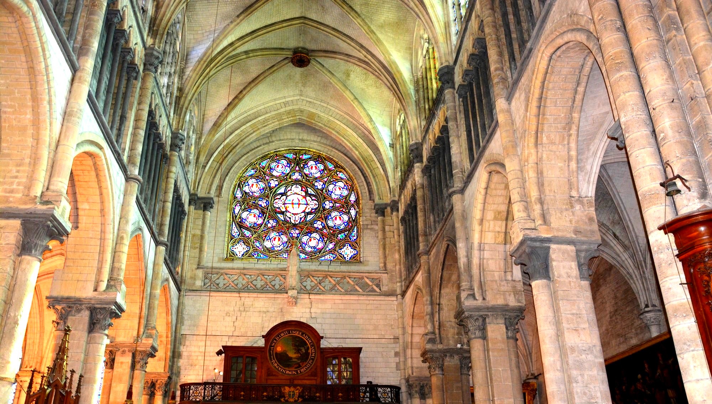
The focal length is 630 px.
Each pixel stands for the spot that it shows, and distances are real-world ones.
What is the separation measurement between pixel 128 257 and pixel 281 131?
12406mm

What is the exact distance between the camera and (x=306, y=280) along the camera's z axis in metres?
24.0

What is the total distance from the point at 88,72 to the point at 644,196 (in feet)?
29.9

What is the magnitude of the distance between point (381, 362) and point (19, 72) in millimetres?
16411

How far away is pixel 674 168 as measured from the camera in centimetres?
593

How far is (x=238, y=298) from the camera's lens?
23.3m

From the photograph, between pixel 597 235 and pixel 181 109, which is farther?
pixel 181 109

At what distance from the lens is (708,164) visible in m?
5.92

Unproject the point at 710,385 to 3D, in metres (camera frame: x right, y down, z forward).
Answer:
(3.07, 1.58, 5.47)

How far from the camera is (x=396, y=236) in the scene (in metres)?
23.9

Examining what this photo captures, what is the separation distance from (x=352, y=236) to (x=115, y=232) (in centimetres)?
1350

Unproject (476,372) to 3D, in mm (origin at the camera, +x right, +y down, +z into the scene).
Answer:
(2537, 3572, 13281)

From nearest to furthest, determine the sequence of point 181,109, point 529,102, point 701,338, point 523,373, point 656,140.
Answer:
point 701,338, point 656,140, point 529,102, point 181,109, point 523,373

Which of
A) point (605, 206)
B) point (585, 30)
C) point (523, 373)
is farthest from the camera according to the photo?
point (523, 373)

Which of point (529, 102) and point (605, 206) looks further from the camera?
point (605, 206)

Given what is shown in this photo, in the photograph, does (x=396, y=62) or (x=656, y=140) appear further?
(x=396, y=62)

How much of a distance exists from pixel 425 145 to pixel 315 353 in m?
7.75

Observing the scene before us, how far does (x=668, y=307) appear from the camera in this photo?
5.87 meters

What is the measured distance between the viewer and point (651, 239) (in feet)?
20.2

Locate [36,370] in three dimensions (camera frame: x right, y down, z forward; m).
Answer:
(-10.17, 5.37, 20.17)

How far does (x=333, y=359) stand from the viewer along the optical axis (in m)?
21.6

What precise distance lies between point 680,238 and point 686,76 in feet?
5.93

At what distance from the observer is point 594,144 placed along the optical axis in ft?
37.1
